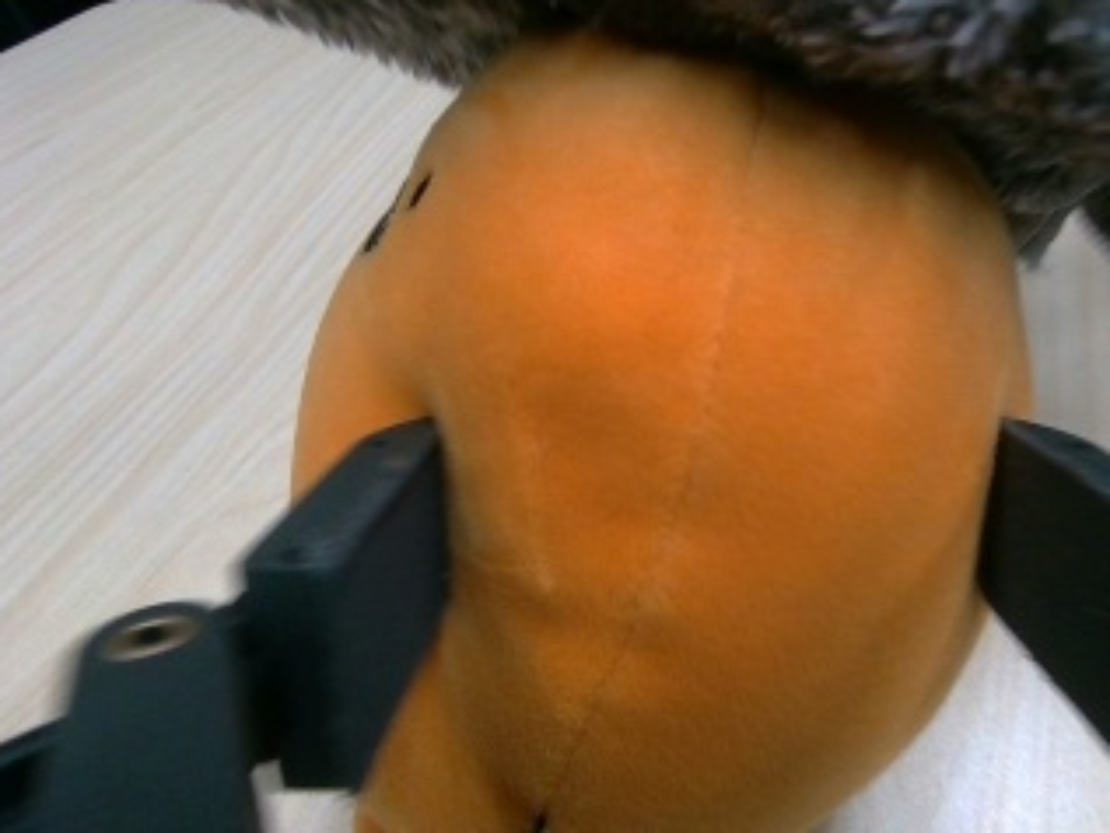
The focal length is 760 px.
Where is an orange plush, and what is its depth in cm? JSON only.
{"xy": [681, 299], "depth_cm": 7.0}
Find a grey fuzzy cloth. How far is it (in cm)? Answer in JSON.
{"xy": [1038, 75], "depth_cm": 8.1}
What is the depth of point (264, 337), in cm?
25.0
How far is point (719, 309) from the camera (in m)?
0.07
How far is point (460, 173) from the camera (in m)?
0.08
